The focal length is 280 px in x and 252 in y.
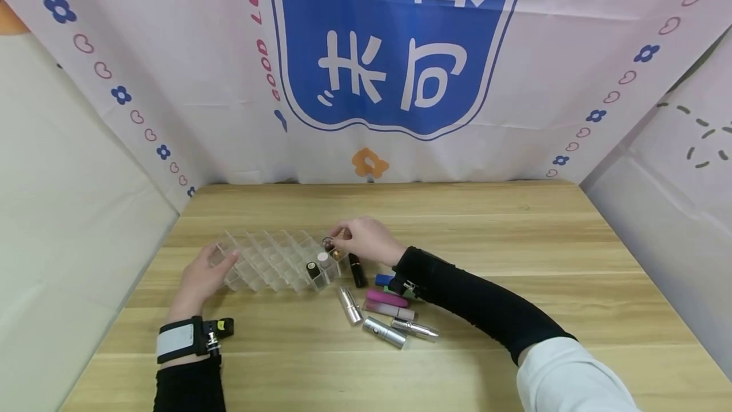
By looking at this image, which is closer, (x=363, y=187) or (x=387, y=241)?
(x=387, y=241)

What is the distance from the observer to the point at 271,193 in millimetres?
675

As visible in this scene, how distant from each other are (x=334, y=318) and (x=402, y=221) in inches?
10.19

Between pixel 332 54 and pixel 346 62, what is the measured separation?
0.028 meters

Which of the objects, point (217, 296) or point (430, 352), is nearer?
point (430, 352)

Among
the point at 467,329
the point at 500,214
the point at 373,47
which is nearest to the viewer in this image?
the point at 373,47

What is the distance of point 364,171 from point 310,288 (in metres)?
0.343

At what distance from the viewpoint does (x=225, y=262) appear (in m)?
0.474

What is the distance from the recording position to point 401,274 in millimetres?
419

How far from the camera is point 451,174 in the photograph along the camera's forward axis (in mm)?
705

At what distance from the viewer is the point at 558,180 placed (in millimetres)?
745

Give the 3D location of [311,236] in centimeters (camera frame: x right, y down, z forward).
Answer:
(-12.3, 6.4, 53.8)

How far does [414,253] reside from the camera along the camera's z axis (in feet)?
1.381

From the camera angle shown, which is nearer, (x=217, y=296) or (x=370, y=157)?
(x=217, y=296)

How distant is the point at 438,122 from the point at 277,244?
431 millimetres

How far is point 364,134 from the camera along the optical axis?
59.8 cm

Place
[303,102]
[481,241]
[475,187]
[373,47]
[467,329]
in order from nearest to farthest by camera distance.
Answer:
[373,47]
[467,329]
[303,102]
[481,241]
[475,187]

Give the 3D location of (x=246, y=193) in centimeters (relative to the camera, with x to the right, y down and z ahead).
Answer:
(-31.7, -3.7, 68.1)

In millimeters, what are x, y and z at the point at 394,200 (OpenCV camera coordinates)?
(47, -16, 658)

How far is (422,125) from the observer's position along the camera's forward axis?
22.60 inches

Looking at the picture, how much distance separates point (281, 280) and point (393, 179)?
0.381 m

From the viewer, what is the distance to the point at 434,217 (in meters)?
0.625

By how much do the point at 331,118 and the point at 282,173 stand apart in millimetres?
242
